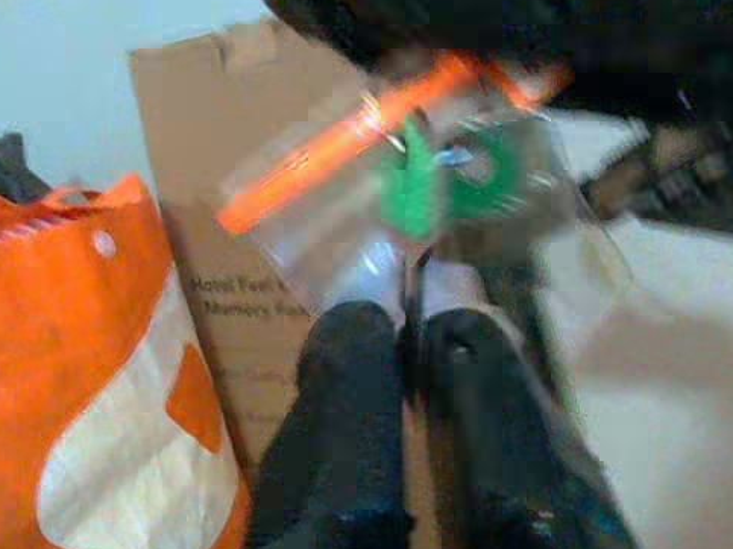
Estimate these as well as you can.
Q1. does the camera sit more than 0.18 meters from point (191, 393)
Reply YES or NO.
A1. YES.

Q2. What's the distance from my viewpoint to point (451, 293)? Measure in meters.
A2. 0.103 meters.

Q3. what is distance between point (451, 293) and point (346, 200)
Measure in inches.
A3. 0.9 inches.

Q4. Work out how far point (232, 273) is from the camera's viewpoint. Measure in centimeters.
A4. 37.6 centimeters.

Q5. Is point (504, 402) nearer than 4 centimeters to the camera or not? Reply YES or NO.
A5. NO.

